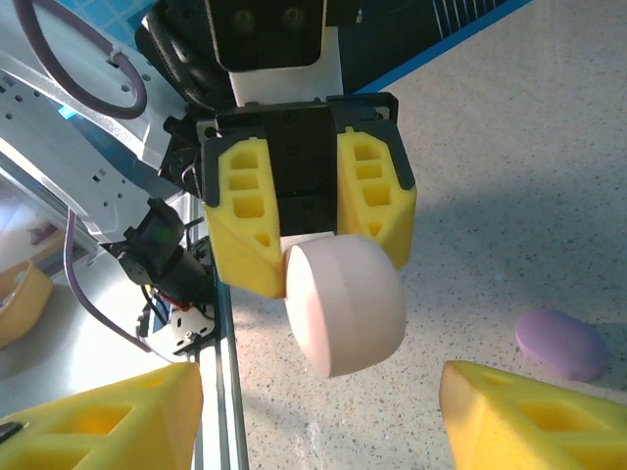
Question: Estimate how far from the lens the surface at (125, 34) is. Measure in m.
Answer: 0.609 meters

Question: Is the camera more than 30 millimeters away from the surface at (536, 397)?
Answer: yep

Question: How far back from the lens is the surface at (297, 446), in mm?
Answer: 335 millimeters

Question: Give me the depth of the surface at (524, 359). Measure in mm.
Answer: 300 millimeters

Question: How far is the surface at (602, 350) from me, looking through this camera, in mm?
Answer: 259 millimeters

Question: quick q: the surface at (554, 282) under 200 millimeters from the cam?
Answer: nope

